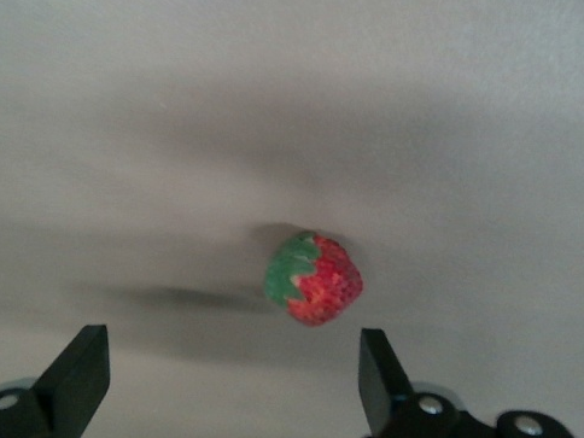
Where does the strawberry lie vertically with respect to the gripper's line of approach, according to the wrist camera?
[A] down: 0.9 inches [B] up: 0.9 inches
B
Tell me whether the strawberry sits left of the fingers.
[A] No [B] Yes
A
